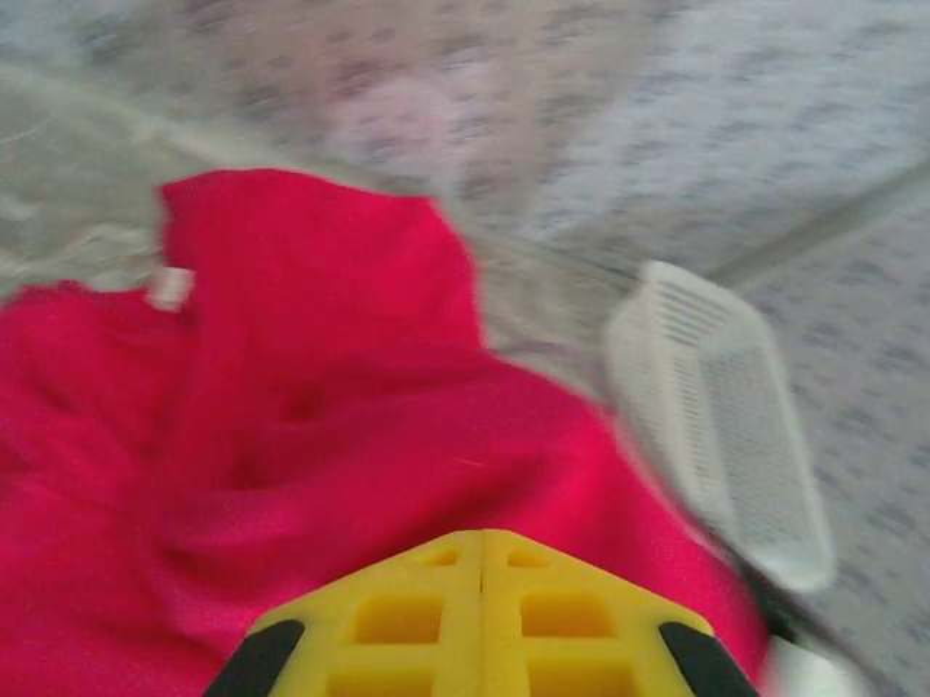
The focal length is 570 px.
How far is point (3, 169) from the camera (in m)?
0.375
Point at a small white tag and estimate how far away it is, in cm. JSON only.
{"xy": [172, 283], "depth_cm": 39.4}
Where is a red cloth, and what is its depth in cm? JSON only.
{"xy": [214, 458], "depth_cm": 34.8}
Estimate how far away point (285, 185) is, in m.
0.477
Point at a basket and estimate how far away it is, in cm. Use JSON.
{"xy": [695, 371], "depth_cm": 80.3}
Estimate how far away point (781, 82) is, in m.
0.519
